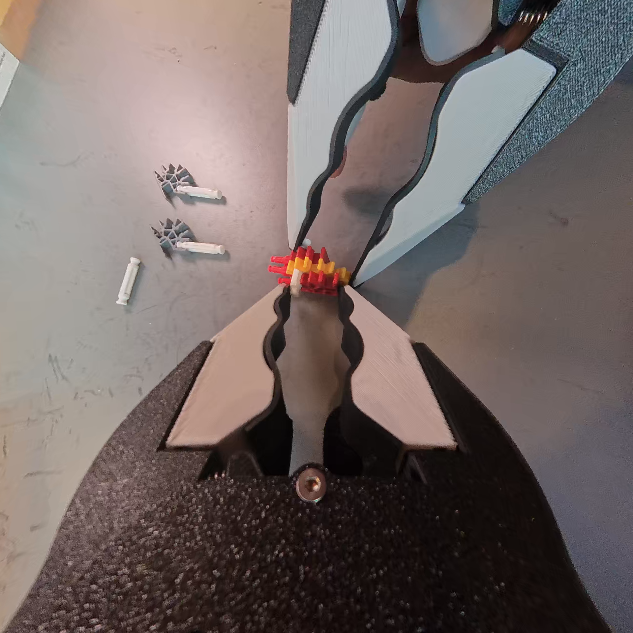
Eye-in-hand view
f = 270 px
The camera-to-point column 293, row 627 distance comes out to 3.7 cm.
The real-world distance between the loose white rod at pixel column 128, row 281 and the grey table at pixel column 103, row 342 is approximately 4.5 cm.
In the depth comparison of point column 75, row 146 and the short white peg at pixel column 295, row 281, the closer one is the short white peg at pixel column 295, row 281.
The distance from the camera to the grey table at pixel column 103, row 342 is 18.1 cm.
